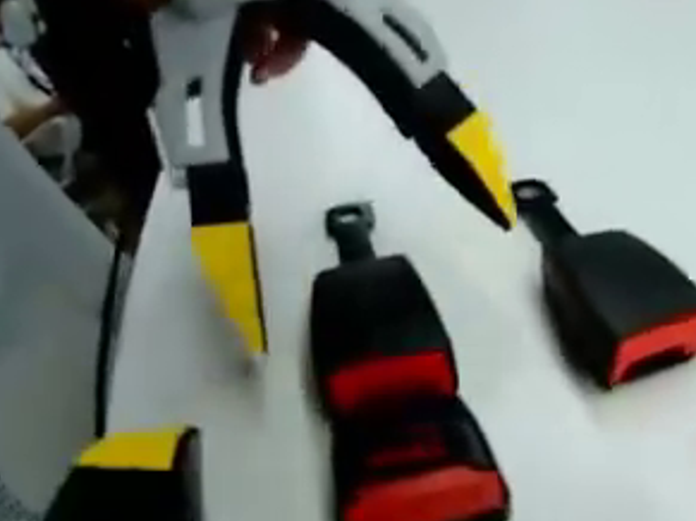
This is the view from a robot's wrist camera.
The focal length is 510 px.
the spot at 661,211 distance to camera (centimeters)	24.8
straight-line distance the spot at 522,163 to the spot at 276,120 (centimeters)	24.3
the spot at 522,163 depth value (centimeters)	31.8
